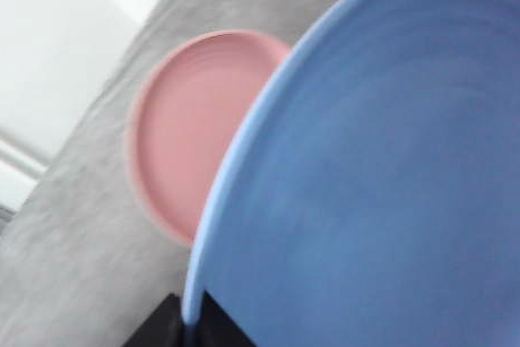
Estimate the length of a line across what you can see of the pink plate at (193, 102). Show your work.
True size: about 16.7 cm
Edge pixels: (146, 206), (234, 31)
Size in the image = sqrt((234 - 146)^2 + (206 - 31)^2) = 196 px
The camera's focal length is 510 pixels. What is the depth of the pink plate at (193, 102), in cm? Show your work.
Depth = focal length * true size / size in the image = 510 * 16.7 / 196 = 43.5 cm
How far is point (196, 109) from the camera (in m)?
0.457
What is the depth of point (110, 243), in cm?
68.0
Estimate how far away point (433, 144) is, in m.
0.154
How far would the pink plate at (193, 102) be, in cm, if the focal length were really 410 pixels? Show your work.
Depth = focal length * true size / size in the image = 410 * 16.7 / 196 = 34.9 cm
